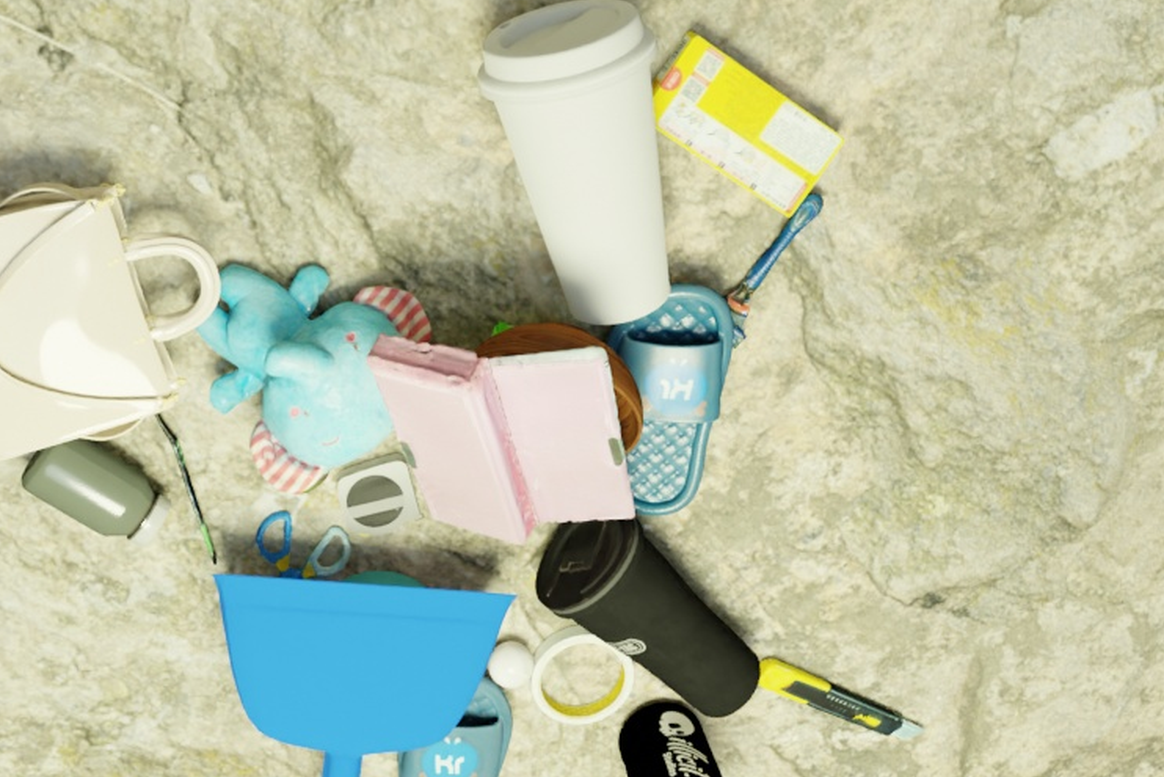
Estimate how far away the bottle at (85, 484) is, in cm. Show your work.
Edges: (35, 453), (160, 525)
True size parallel to the image plane ≈ 11.4 cm
Apparent size = √((160 − 35)² + (525 − 453)²) = 144 px
Focal length ≈ 1440 px
Depth = focal length × true size / apparent size = 1440 × 11.4 / 144 = 114.0 cm
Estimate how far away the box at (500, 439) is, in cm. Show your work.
Edges: (377, 339), (634, 516)
True size parallel to the image plane ≈ 23.7 cm
Apparent size = √((634 − 377)² + (516 − 339)²) = 312 px
Depth = focal length × true size / apparent size = 1440 × 23.7 / 312 = 109.4 cm
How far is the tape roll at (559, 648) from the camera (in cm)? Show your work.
Edges: (531, 676), (634, 676)
True size parallel to the image plane ≈ 9.3 cm
Apparent size = 634 − 531 = 103 px
Depth = focal length × true size / apparent size = 1440 × 9.3 / 103 = 130.0 cm
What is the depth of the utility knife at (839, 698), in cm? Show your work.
Edges: (758, 669), (920, 733)
True size parallel to the image plane ≈ 16.3 cm
Apparent size = √((920 − 758)² + (733 − 669)²) = 174 px
Depth = focal length × true size / apparent size = 1440 × 16.3 / 174 = 134.9 cm
